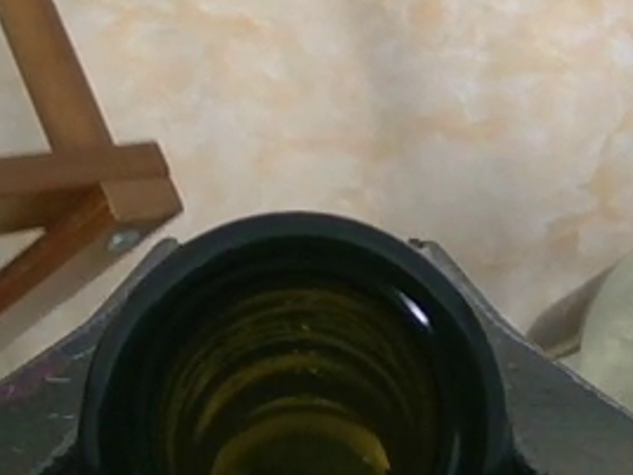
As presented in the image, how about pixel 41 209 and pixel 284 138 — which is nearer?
pixel 41 209

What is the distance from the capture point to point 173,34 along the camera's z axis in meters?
0.394

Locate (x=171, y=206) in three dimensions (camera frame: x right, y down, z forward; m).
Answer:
(-0.030, -0.007, 0.214)

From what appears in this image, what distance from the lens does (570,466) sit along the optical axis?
0.245 ft

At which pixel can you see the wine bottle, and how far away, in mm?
[298,412], 106 mm

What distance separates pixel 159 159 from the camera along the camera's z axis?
21.7 cm

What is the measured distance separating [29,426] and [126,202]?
0.125 metres

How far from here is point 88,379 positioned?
0.092m

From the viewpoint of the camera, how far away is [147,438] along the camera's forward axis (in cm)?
8.9

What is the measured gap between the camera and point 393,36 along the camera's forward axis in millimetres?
399

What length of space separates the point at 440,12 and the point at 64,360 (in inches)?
12.84

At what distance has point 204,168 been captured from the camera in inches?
15.05

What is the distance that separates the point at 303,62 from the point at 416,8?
0.170 ft

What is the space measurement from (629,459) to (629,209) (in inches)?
12.86

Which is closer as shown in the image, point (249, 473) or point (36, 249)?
point (249, 473)

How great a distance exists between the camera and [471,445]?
8.3 centimetres

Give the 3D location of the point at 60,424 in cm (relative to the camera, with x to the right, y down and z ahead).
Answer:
(-2.1, 1.5, 8.6)

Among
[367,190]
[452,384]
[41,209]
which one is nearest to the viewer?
[452,384]
